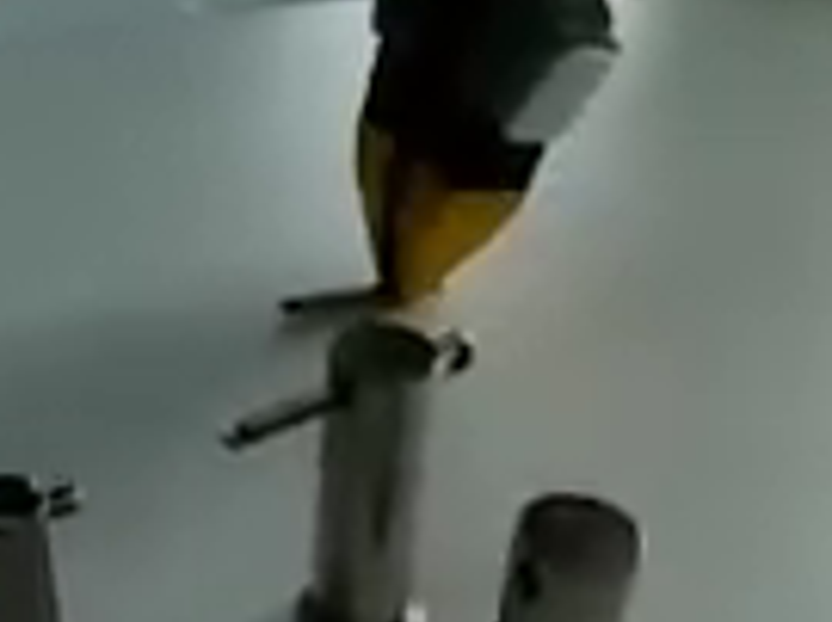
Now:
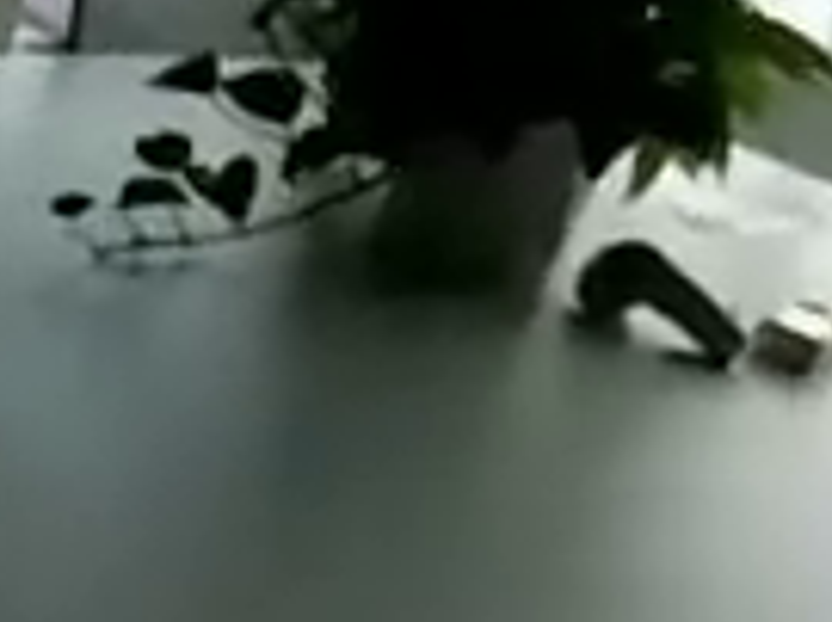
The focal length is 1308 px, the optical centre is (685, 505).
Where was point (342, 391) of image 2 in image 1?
[727, 37]
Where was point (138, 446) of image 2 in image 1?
hidden
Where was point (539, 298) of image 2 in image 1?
out of view
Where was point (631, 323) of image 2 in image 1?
out of view
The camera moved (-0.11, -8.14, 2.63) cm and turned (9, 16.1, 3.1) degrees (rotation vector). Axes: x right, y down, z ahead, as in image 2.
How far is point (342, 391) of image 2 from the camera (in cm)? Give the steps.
Match in image 1: (727, 37)
Lens distortion: too large to triangulate
Estimated depth ≈ 63.4 cm
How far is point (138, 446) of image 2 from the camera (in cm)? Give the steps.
Match in image 1: hidden, so can't triangulate
Estimated depth ≈ 51.1 cm
